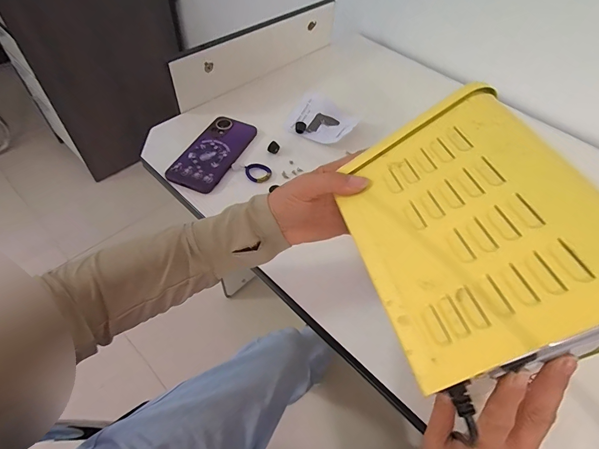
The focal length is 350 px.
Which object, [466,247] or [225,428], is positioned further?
[225,428]

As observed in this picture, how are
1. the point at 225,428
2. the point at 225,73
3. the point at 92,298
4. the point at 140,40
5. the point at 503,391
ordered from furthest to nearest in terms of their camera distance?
the point at 140,40 > the point at 225,73 > the point at 225,428 > the point at 92,298 > the point at 503,391

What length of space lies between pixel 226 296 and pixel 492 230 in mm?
1060

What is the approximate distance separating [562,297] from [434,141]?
149 millimetres

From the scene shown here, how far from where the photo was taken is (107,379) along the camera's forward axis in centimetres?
103.8

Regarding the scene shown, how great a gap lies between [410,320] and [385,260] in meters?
0.05

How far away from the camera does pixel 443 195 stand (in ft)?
0.87

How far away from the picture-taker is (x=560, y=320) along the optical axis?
0.20m

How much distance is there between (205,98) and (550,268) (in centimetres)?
60.1

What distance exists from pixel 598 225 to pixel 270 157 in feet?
1.48

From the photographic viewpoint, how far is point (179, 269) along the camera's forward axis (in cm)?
33.9

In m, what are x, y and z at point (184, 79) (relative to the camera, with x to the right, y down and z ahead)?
(-0.192, -0.242, 0.588)

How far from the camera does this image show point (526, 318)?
0.665 ft

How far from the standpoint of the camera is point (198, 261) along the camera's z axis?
1.124 feet

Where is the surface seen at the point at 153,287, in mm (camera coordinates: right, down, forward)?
(-138, 59, 334)

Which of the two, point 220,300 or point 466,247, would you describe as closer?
point 466,247

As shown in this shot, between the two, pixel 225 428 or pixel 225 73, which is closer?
pixel 225 428

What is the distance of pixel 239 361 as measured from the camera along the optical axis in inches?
24.39

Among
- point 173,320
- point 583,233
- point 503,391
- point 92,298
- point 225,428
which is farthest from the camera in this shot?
point 173,320

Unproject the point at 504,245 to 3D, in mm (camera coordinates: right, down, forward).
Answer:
(132, 14, 226)

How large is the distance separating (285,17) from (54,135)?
141.0 centimetres

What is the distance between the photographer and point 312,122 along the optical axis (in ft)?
2.03

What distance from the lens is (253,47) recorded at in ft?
2.13
